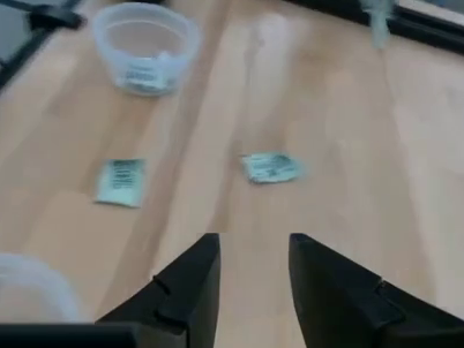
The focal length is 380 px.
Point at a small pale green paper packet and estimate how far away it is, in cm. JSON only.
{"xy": [120, 181], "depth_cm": 31.4}
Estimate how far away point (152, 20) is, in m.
0.404
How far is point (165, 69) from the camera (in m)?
0.364
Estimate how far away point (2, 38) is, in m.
0.402
